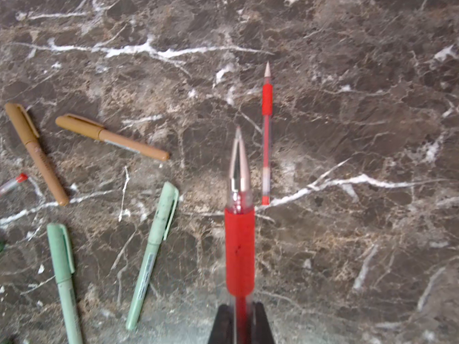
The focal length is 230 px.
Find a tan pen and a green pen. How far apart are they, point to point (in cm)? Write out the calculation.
Tan pen: pixel (16, 112), depth ≈ 26.7 cm
Green pen: pixel (168, 201), depth ≈ 22.9 cm
Difference in the image plane ≈ 21.1 cm
Depth difference = 26.7 - 22.9 = 3.8 cm
Distance = sqrt(difference in the image plane^2 + depth difference^2) = sqrt(21.1^2 + 3.8^2) = 21.4 cm
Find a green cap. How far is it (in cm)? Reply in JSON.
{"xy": [57, 231], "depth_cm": 24.2}
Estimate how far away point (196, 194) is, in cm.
23.7
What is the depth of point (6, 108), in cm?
26.8
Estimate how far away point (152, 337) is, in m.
0.226
